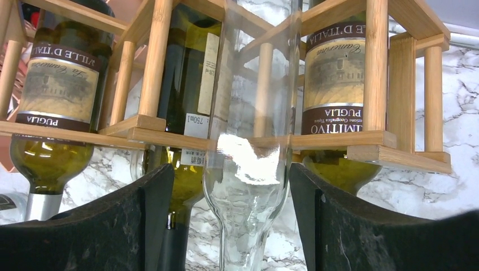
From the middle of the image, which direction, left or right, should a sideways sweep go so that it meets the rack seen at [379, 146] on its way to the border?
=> right
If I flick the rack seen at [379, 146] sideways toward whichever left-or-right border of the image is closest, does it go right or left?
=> right
